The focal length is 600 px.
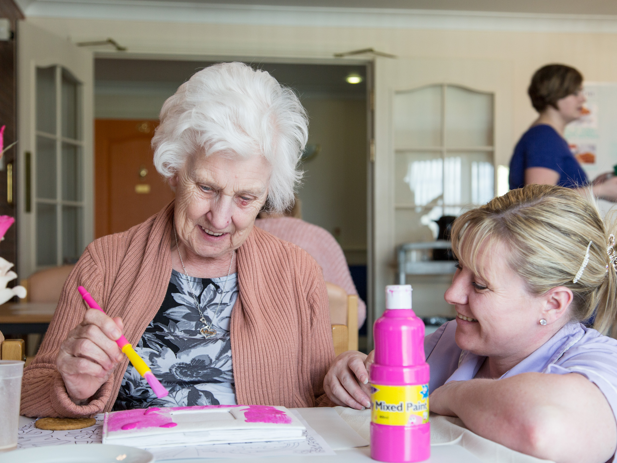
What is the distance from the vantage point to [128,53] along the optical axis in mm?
4281

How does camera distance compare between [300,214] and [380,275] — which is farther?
[380,275]

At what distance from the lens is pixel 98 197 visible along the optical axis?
21.8 feet

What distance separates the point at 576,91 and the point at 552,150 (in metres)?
0.47

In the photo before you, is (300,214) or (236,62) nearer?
(236,62)

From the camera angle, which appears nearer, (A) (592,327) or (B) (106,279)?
(A) (592,327)

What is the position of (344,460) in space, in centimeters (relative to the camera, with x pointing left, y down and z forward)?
(-4, 28, 74)

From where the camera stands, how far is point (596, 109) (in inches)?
180

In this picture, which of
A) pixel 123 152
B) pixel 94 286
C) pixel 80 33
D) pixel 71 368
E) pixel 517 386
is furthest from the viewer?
pixel 123 152

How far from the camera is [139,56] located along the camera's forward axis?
14.3 feet

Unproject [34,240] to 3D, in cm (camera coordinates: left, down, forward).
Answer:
(173, 6, 378)

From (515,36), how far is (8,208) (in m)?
3.89

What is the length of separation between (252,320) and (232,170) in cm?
33

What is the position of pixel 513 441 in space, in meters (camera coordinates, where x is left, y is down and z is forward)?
(-0.26, 0.27, 0.76)

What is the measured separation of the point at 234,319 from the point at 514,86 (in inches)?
159

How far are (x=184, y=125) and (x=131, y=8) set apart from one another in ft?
11.6

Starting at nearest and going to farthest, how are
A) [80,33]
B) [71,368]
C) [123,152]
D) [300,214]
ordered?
[71,368] → [300,214] → [80,33] → [123,152]

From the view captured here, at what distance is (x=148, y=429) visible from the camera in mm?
793

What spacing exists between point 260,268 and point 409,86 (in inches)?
133

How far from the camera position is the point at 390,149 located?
449cm

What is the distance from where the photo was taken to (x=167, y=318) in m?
1.30

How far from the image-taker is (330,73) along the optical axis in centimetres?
607

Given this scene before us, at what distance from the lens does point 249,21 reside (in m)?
4.43
